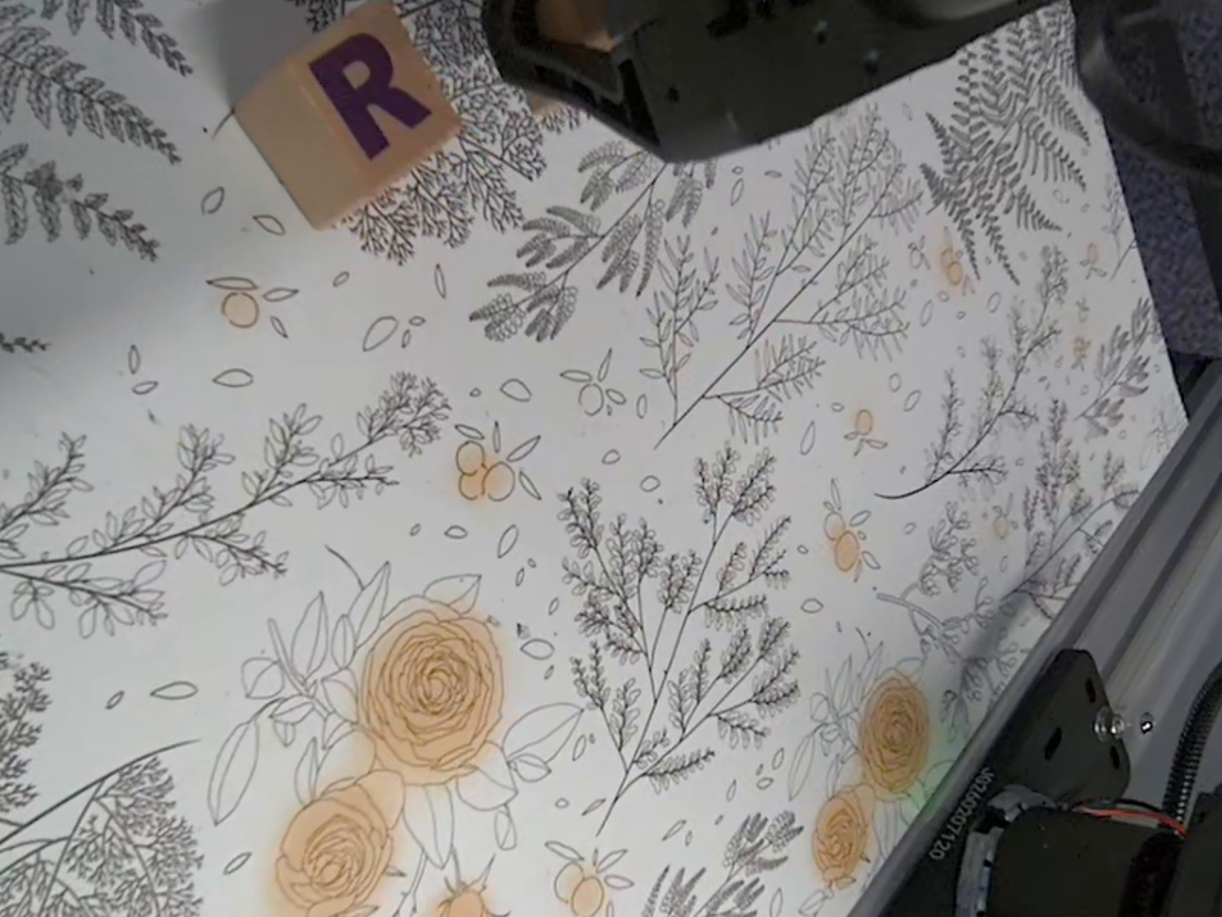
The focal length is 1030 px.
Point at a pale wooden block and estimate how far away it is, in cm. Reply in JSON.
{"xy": [352, 112], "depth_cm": 20.9}
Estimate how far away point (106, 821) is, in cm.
20.5
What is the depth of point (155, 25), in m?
0.21
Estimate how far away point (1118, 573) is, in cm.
46.8
